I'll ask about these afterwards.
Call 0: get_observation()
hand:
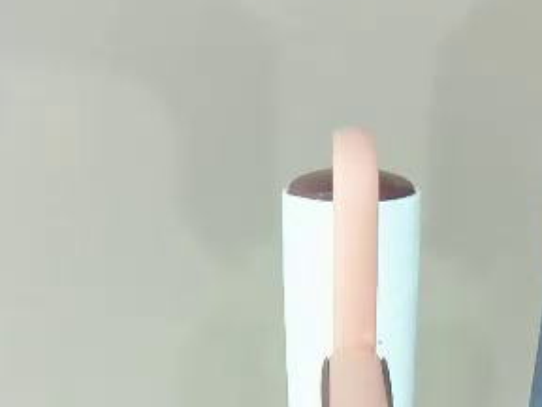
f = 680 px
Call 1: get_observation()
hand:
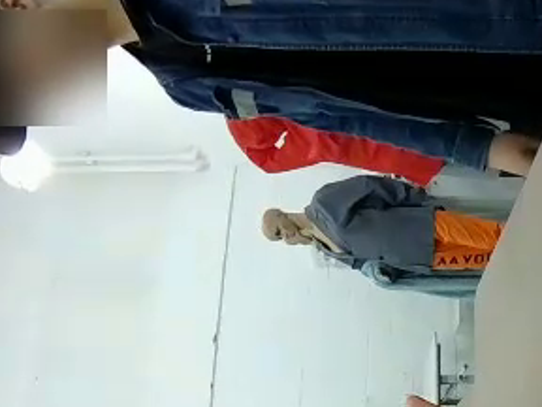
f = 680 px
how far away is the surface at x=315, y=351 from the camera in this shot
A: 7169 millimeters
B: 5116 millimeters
B: 5116 millimeters
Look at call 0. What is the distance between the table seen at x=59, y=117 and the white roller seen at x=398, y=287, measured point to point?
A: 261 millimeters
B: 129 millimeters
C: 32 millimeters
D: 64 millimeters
A: 261 millimeters
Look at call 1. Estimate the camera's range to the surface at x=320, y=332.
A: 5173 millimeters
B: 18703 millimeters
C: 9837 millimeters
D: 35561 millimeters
A: 5173 millimeters
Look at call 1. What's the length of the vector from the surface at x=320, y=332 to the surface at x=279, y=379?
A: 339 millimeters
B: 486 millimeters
B: 486 millimeters
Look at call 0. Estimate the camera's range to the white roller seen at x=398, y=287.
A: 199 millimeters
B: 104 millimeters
A: 199 millimeters
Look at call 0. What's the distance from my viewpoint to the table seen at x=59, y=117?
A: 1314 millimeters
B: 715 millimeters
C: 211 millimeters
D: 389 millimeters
D: 389 millimeters
